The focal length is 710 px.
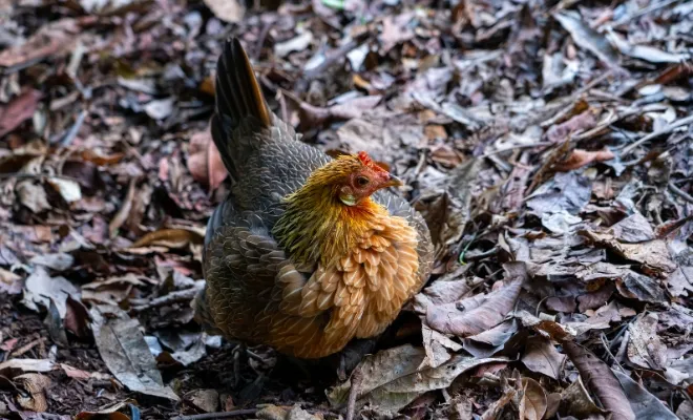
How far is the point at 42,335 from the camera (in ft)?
14.2

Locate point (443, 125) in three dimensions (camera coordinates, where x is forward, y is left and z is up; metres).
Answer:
(5.25, -0.71, 0.62)

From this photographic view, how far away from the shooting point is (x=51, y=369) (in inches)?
156

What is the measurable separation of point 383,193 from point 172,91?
3.21 metres

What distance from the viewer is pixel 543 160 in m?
4.53

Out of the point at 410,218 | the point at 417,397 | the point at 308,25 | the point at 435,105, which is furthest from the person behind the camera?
the point at 308,25

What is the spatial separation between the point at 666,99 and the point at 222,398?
129 inches

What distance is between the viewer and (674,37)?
5.07 m

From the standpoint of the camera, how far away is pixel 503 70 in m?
5.57

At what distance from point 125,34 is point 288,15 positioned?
5.30 ft

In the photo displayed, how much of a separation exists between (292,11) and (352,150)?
2.46 metres

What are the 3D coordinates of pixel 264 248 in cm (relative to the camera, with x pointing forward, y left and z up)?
(351, 41, -19)

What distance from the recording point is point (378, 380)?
3354mm

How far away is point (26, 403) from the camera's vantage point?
143 inches

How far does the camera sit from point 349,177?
129 inches

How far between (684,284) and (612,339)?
1.54ft

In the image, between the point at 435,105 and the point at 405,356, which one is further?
the point at 435,105

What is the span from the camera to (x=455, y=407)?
9.90 ft

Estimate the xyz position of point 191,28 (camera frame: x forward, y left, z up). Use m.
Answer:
(6.98, 1.51, 1.77)

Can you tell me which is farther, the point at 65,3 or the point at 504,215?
the point at 65,3

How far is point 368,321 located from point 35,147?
3788 millimetres

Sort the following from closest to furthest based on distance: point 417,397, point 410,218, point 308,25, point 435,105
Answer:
point 417,397, point 410,218, point 435,105, point 308,25
